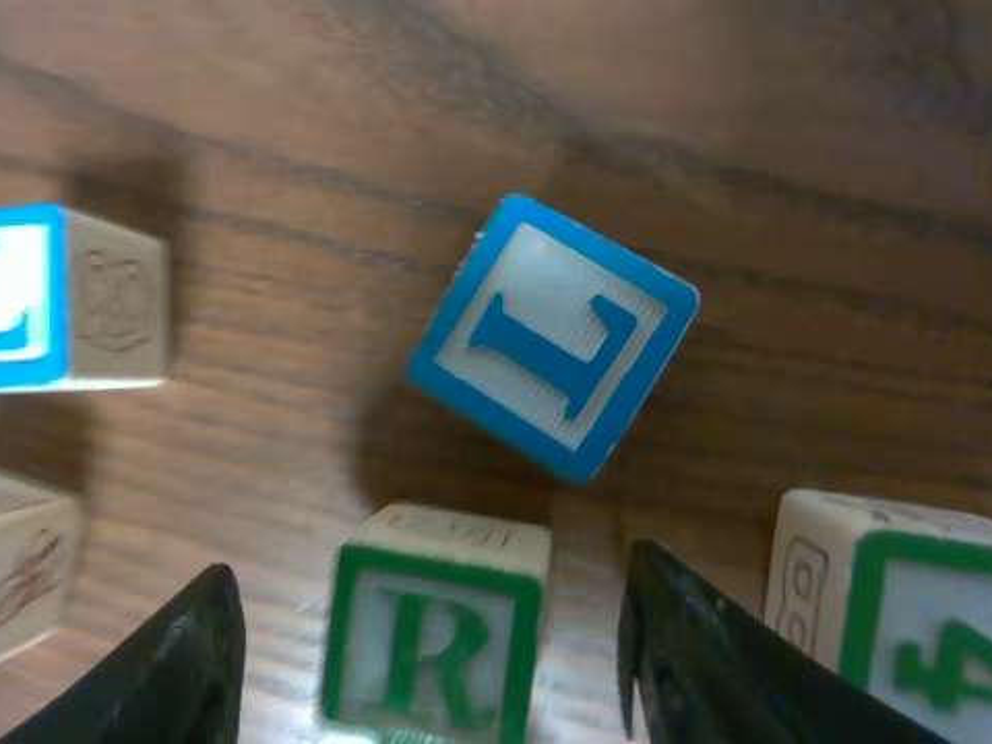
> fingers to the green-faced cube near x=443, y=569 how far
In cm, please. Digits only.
0.8
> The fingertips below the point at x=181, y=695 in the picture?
no
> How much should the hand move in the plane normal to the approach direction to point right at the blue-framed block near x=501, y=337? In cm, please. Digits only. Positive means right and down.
[1.2, -3.6]
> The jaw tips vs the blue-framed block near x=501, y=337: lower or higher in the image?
lower
